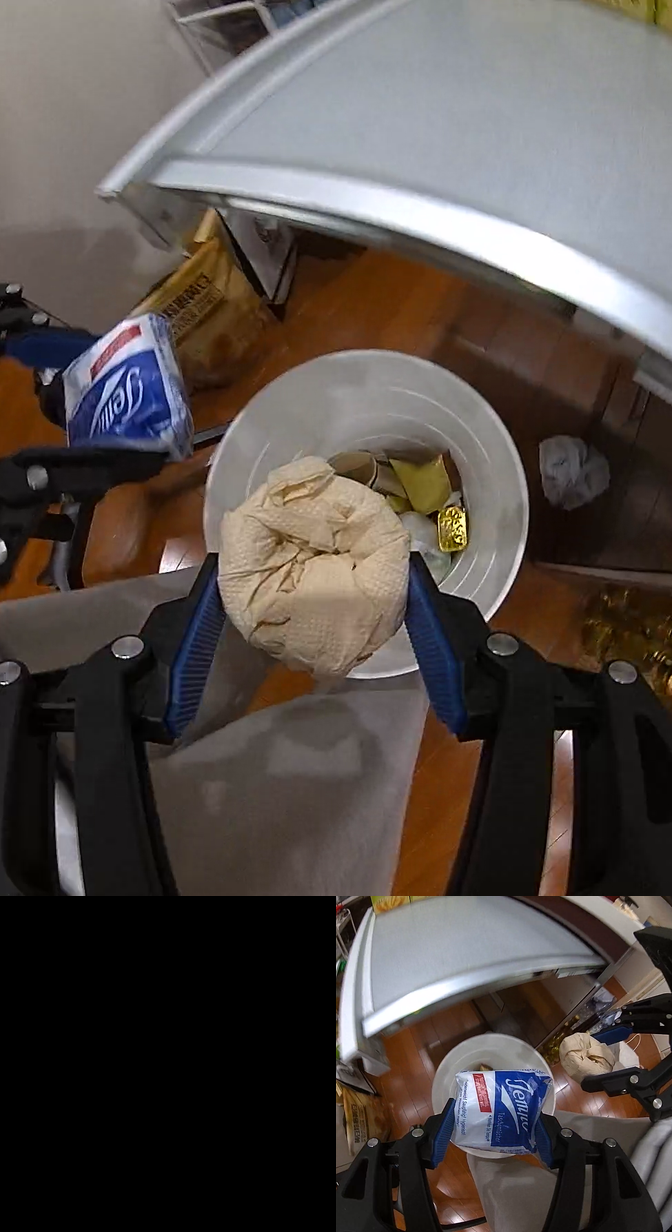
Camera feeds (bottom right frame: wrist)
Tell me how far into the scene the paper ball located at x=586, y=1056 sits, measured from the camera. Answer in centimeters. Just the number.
12.1
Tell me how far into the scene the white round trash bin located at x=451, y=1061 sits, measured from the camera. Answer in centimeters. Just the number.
34.5
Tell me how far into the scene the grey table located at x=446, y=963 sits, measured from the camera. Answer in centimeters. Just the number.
13.3
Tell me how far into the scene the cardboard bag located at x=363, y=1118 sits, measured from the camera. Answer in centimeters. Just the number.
42.4
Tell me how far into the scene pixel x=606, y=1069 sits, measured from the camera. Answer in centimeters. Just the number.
11.9
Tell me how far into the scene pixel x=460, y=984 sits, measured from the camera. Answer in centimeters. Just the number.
12.0
